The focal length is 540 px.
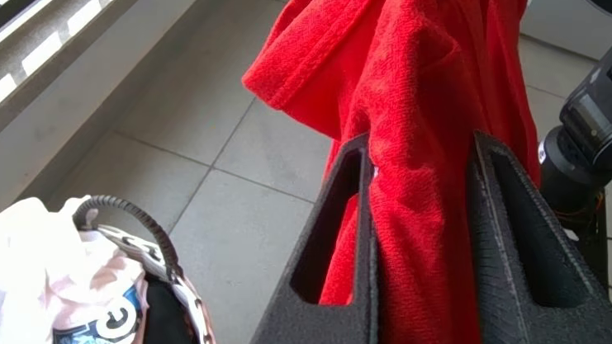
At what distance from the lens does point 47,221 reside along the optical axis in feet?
2.660

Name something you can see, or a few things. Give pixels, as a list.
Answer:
- stone sill (10, 70)

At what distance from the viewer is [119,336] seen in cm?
72.9

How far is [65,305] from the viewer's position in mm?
748

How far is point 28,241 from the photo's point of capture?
78.3 cm

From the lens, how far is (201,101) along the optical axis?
1.630m

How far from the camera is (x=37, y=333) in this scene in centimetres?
71.9

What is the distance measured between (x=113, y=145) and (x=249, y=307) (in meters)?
0.594

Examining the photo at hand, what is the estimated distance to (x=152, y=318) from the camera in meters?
0.763

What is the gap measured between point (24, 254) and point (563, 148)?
69.3cm

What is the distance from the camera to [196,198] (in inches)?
55.89

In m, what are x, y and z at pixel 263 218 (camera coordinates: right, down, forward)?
(-0.106, 0.117, 1.395)

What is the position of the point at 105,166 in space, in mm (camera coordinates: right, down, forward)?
(-509, -15, 1460)

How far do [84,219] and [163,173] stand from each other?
0.632m

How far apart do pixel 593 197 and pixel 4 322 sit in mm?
725
